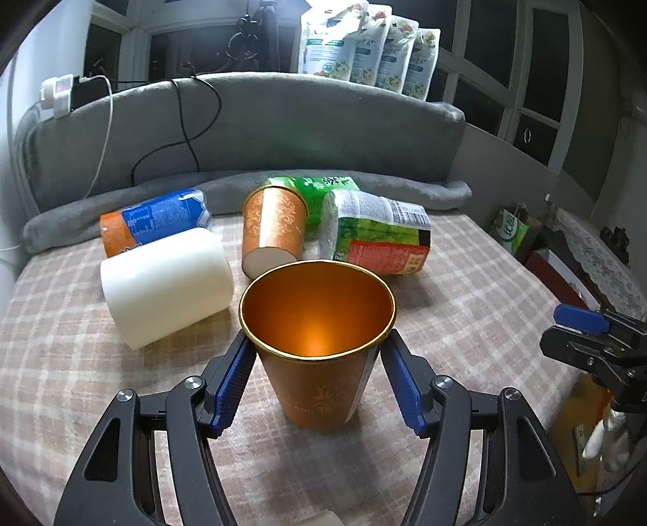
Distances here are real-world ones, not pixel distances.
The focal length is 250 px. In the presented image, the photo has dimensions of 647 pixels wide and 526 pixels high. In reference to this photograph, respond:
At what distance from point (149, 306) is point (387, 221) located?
19.9cm

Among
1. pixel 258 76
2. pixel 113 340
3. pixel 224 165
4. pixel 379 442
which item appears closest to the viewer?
pixel 379 442

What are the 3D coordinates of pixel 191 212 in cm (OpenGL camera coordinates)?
(-13.0, 5.8, -22.5)

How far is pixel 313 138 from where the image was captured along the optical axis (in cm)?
33.6

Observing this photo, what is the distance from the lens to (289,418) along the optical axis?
0.140 metres

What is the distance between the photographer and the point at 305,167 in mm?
363

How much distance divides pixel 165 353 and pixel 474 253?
16.11 inches

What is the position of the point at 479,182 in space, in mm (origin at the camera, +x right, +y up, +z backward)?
(397, 215, -496)

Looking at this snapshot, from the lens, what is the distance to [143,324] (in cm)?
13.3

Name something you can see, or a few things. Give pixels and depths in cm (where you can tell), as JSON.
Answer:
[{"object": "white roll", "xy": [165, 283], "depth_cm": 14.2}, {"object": "green bottle", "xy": [319, 192]}, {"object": "green-and-red labelled container", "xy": [376, 239], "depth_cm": 20.7}, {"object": "blue-and-orange bottle", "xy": [153, 223], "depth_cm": 20.4}, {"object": "grey cushion", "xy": [242, 134], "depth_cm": 29.8}]

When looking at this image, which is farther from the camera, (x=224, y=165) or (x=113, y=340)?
(x=224, y=165)

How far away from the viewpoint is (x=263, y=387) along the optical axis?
15.6cm

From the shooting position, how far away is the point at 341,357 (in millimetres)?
81

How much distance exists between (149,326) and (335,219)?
168 mm

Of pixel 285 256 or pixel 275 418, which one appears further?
pixel 285 256

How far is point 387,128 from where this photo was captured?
1.168 feet

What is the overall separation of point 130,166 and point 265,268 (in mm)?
273

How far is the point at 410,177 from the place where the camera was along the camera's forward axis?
0.435m
